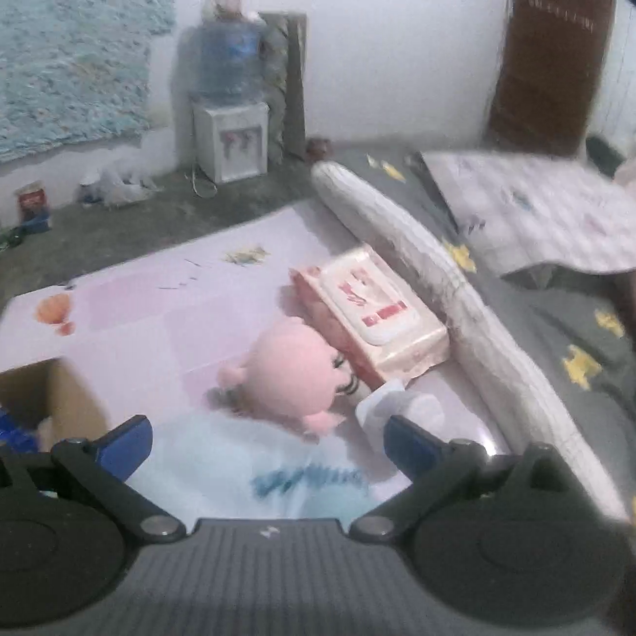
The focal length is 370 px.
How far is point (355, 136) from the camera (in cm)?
178.6
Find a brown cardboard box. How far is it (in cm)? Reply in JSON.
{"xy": [51, 378], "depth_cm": 26.6}
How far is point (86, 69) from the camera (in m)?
1.06
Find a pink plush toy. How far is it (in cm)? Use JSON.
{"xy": [290, 374], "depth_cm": 33.5}
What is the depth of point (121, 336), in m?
0.44
